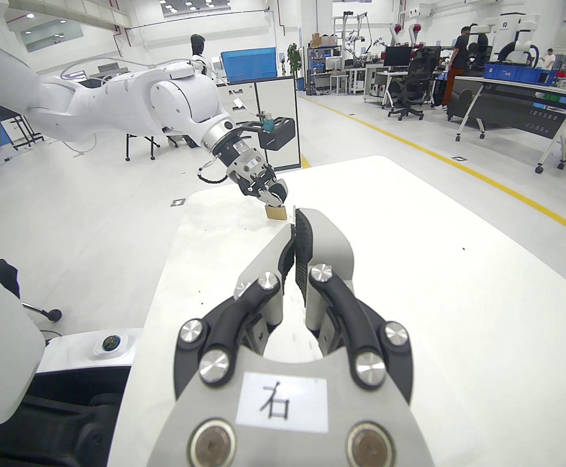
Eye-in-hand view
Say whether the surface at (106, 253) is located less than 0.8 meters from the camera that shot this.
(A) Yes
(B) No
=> B
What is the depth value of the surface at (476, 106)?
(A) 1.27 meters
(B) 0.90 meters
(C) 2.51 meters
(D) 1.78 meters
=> C
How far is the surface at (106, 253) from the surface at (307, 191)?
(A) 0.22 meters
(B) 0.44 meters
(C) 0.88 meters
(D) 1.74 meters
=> D
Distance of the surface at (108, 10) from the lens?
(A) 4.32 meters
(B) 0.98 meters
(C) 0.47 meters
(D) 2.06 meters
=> A
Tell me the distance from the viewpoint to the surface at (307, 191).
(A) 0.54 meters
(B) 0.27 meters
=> A
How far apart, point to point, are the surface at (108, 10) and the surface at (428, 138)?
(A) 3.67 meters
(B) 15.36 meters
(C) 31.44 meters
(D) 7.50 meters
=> D
